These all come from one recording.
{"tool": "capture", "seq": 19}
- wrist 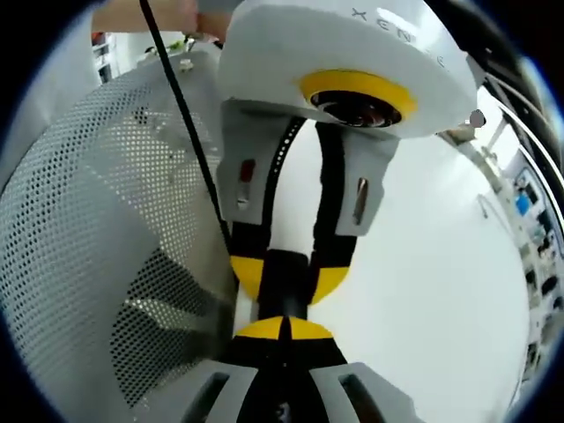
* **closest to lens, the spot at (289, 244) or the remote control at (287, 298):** remote control at (287, 298)
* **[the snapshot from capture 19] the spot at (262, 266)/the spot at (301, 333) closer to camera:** spot at (301, 333)
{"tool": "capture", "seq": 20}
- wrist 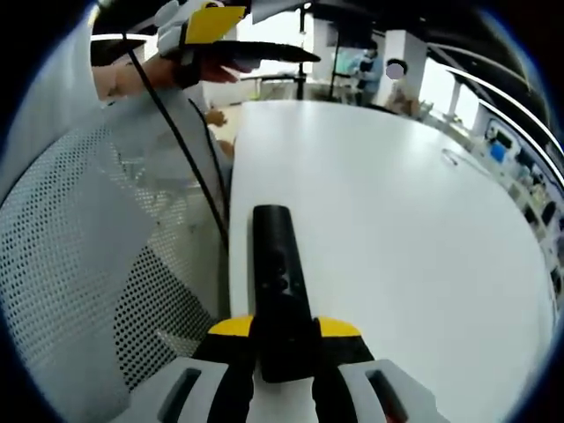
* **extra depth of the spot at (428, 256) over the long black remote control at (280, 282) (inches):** 2
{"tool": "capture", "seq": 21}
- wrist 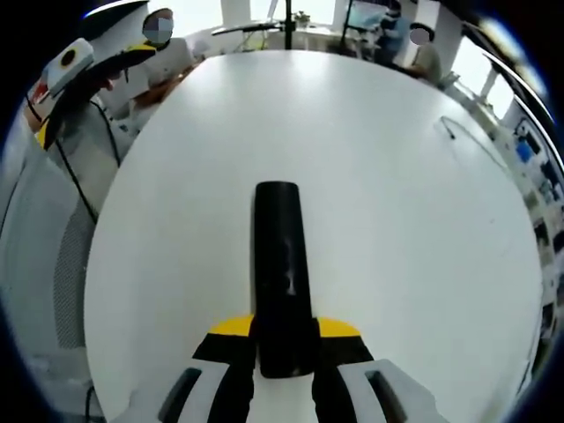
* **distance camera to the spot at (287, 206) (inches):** 5
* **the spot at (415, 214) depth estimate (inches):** 6
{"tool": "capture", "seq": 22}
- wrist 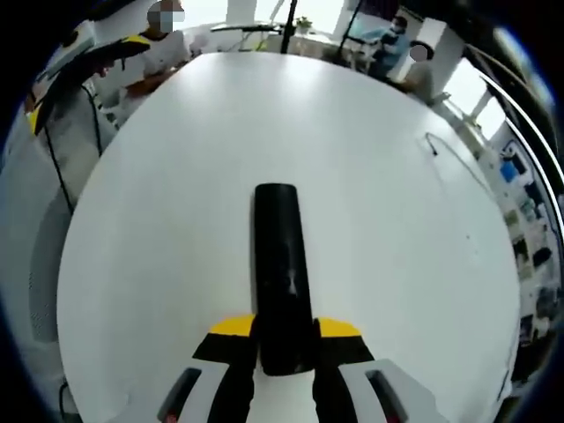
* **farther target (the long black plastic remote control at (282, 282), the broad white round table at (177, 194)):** broad white round table
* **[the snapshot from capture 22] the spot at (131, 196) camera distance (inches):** 6
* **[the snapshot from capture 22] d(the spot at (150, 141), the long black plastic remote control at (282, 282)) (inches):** 9
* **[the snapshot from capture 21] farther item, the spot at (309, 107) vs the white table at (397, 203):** spot at (309, 107)
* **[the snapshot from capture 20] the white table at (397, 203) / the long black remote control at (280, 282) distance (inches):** 8
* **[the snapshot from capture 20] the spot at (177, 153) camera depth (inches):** 7
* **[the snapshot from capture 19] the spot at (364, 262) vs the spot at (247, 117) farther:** spot at (364, 262)
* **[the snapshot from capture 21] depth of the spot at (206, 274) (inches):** 5
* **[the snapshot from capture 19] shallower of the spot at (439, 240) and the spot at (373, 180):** spot at (373, 180)
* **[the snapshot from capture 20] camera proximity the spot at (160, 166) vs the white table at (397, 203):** spot at (160, 166)
